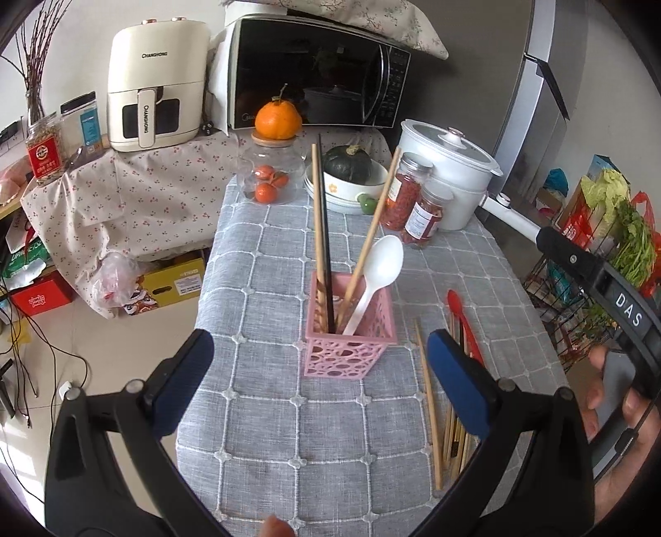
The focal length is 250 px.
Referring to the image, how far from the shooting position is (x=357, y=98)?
0.53 meters

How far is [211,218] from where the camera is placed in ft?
1.91

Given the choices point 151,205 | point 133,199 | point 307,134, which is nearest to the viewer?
point 133,199

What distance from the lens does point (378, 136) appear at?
0.69 meters

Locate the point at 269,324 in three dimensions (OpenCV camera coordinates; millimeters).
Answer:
(-61, 77, 297)

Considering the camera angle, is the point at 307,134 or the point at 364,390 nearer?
the point at 364,390

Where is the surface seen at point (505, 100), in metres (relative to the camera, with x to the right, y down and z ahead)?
(0.501, -0.430, 0.442)

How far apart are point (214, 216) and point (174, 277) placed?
188mm

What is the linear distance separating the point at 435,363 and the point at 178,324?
2.161 feet

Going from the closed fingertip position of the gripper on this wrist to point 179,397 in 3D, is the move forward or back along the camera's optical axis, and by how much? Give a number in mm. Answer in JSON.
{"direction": "back", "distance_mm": 59}

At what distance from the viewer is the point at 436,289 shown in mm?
382

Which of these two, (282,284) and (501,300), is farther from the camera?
(501,300)

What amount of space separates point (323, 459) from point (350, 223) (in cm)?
38.2

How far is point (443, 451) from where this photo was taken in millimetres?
198

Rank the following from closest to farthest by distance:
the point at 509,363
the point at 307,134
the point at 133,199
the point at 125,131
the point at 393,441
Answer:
the point at 393,441 → the point at 509,363 → the point at 125,131 → the point at 133,199 → the point at 307,134

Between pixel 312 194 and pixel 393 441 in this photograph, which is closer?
pixel 393 441

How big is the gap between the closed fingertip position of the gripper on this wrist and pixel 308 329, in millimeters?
69

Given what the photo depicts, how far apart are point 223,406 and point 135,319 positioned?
53.8cm

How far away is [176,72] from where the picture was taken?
1.098 ft

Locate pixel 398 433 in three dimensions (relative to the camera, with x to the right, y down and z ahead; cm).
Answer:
(8.5, 18.7, 21.9)

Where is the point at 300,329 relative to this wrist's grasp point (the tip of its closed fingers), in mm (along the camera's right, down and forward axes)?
(-23, 48, 171)

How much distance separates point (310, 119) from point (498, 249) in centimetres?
53.8

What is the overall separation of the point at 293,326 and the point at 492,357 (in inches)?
11.73

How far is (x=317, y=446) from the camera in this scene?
20.3cm

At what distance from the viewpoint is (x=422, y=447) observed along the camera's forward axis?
0.20 metres

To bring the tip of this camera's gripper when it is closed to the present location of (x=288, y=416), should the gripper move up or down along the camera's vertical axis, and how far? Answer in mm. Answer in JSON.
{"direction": "down", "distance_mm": 124}

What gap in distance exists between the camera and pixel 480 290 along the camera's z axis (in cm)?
39.5
